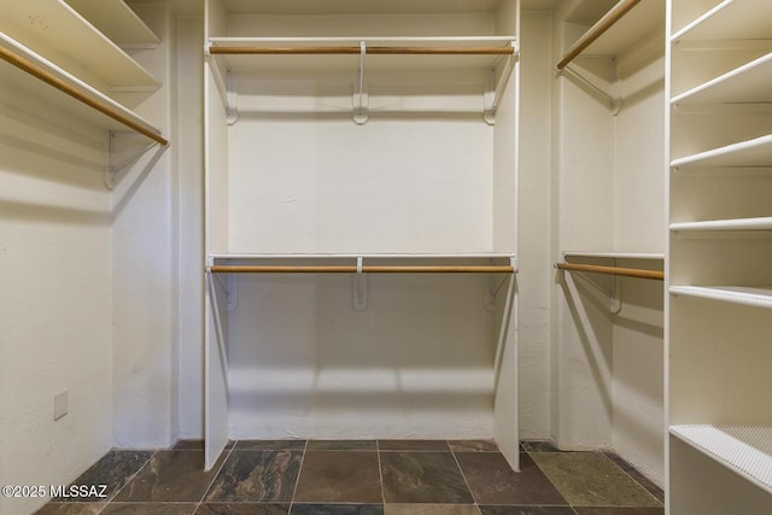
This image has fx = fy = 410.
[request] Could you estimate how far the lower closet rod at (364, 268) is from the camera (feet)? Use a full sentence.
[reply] In this image, the depth of the lower closet rod at (364, 268) is roughly 6.7 feet.
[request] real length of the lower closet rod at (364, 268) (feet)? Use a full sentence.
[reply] The estimate for the length of the lower closet rod at (364, 268) is 4.9 feet.
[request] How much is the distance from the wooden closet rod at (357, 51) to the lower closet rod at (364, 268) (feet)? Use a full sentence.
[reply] Going straight from the wooden closet rod at (357, 51) to the lower closet rod at (364, 268) covers 3.5 feet.
